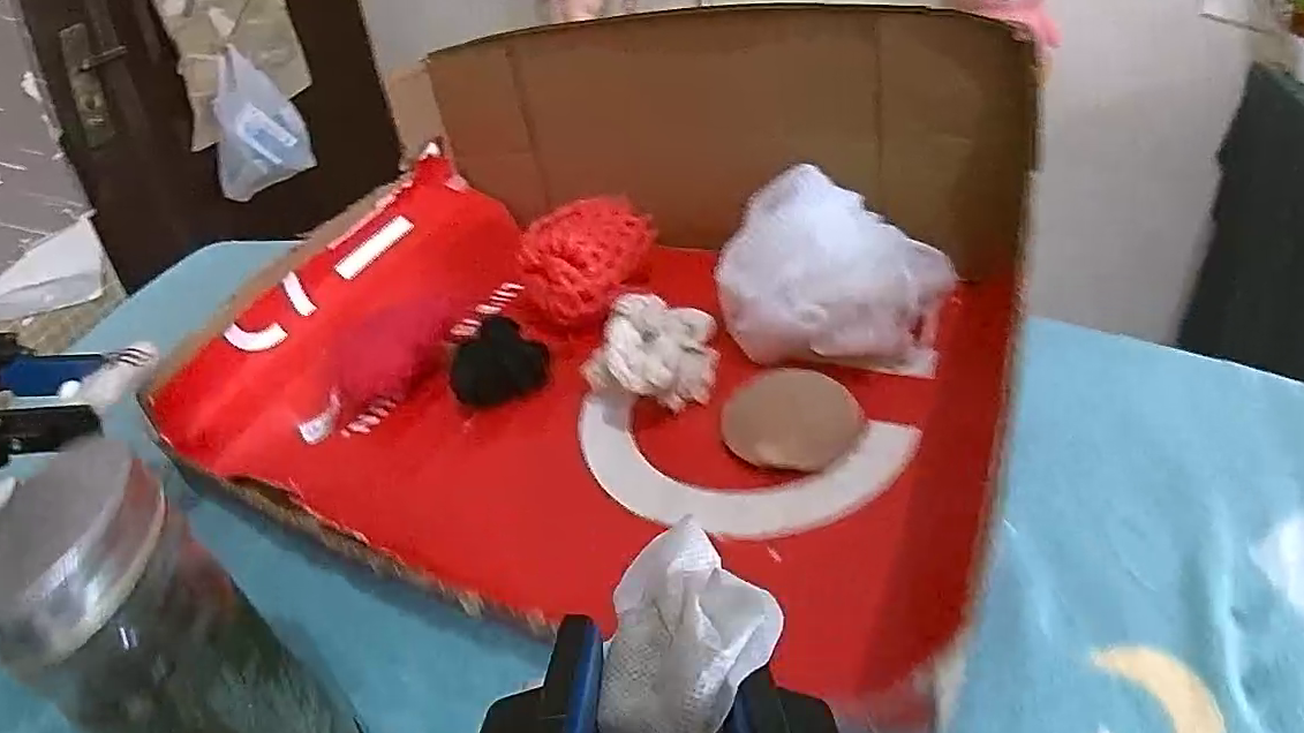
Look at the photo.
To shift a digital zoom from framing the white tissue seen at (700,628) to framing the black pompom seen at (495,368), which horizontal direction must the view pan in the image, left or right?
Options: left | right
left
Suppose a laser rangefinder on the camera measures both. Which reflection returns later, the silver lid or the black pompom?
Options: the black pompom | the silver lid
the black pompom
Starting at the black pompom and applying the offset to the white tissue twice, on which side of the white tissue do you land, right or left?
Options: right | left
right
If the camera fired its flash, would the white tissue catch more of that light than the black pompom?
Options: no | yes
yes
